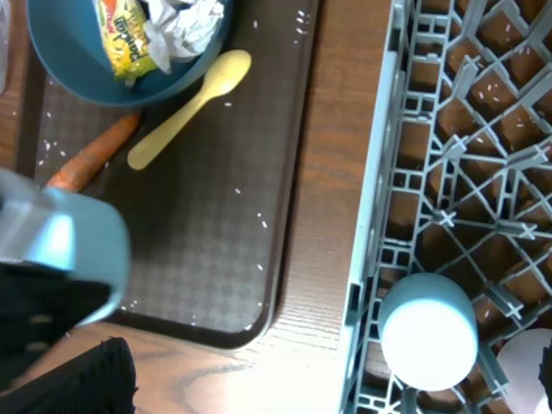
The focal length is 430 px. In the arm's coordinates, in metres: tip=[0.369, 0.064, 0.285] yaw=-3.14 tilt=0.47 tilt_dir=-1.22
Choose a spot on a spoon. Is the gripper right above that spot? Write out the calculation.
Spoon: at (231, 67)
Spot straight below the gripper: (387, 262)
Gap right in the picture ≈ -0.146 m
Gap up in the picture ≈ 0.180 m
Picture right, in the arm's axes = (cos(yaw), sin(yaw)) = (cos(-3.14), sin(-3.14)) = (-1.000, -0.002)
Picture up, in the arm's axes = (-sin(yaw), cos(yaw)) = (0.002, -1.000)
Move = gap right × picture right + gap up × picture up = -0.146 × (-1.000, -0.002) + 0.180 × (0.002, -1.000) = (0.146, -0.180) m
Goal = tip + move = (0.369, 0.064) + (0.146, -0.180) = (0.515, -0.116) m
Distance to move = √(0.146² + (-0.180)²) = 0.232 m
Lined up (within 0.02 m)? 0.232 ≥ 0.02, so no
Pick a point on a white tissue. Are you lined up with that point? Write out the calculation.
White tissue: at (182, 29)
Spot straight below the gripper: (387, 262)
Gap right in the picture ≈ -0.177 m
Gap up in the picture ≈ 0.202 m
Picture right, in the arm's axes = (cos(yaw), sin(yaw)) = (cos(-3.14), sin(-3.14)) = (-1.000, -0.002)
Picture up, in the arm's axes = (-sin(yaw), cos(yaw)) = (0.002, -1.000)
Move = gap right × picture right + gap up × picture up = -0.177 × (-1.000, -0.002) + 0.202 × (0.002, -1.000) = (0.177, -0.202) m
Goal = tip + move = (0.369, 0.064) + (0.177, -0.202) = (0.546, -0.138) m
Distance to move = √(0.177² + (-0.202)²) = 0.269 m
Lined up (within 0.02 m)? 0.269 ≥ 0.02, so no
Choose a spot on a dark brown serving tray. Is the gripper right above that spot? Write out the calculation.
Dark brown serving tray: at (201, 205)
Spot straight below the gripper: (387, 262)
Gap right in the picture ≈ -0.181 m
Gap up in the picture ≈ 0.050 m
Picture right, in the arm's axes = (cos(yaw), sin(yaw)) = (cos(-3.14), sin(-3.14)) = (-1.000, -0.002)
Picture up, in the arm's axes = (-sin(yaw), cos(yaw)) = (0.002, -1.000)
Move = gap right × picture right + gap up × picture up = -0.181 × (-1.000, -0.002) + 0.050 × (0.002, -1.000) = (0.181, -0.050) m
Goal = tip + move = (0.369, 0.064) + (0.181, -0.050) = (0.550, 0.014) m
Distance to move = √(0.181² + (-0.050)²) = 0.188 m
Lined up (within 0.02 m)? 0.188 ≥ 0.02, so no
